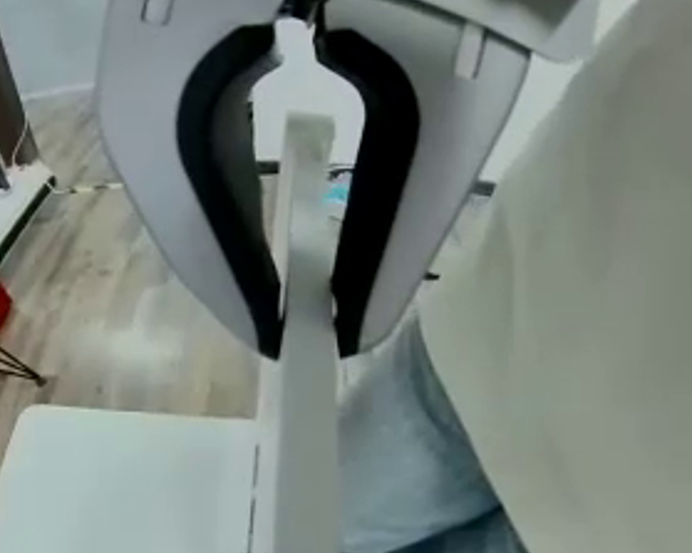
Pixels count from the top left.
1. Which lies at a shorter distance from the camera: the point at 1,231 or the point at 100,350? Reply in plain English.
The point at 1,231 and the point at 100,350 differ in depth, and the closer of them is the point at 100,350.
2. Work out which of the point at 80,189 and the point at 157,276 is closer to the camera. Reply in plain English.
Of the point at 80,189 and the point at 157,276, the lower depth value goes to the point at 157,276.
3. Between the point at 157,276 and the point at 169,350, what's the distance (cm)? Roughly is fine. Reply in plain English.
Measured point to point, the point at 157,276 and the point at 169,350 are 34 centimeters apart.
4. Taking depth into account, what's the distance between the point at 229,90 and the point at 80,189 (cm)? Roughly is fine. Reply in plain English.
In the real scene, the point at 229,90 and the point at 80,189 are separated by 198 centimeters, point to point.
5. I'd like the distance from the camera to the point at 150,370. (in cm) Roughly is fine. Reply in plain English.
The camera is separated from the point at 150,370 by 95 centimeters.
